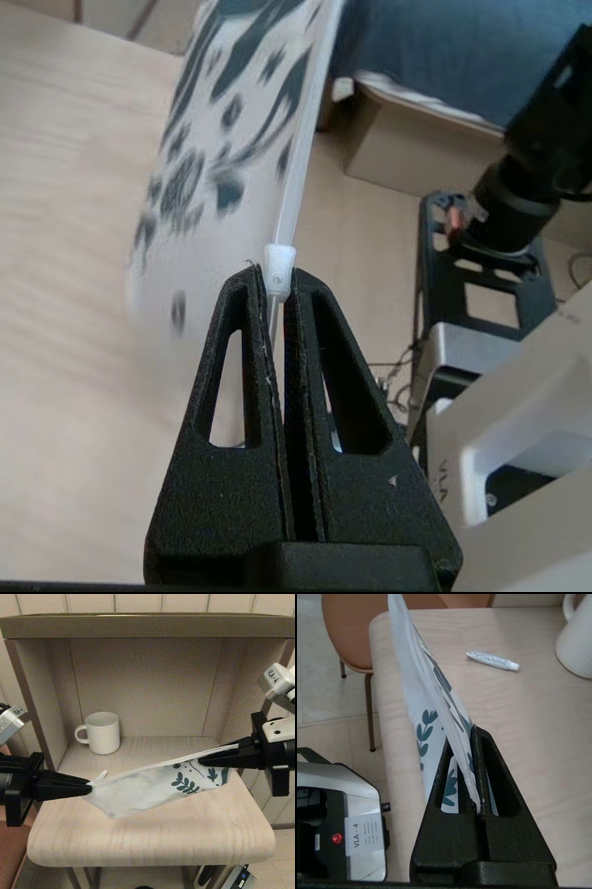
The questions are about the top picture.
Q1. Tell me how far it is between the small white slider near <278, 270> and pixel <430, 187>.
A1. approx. 1559 mm

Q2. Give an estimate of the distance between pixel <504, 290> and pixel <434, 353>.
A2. approx. 141 mm

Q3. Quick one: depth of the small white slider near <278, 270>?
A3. approx. 121 mm

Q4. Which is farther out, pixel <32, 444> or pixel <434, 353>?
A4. pixel <434, 353>

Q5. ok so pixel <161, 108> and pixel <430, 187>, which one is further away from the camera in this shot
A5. pixel <430, 187>

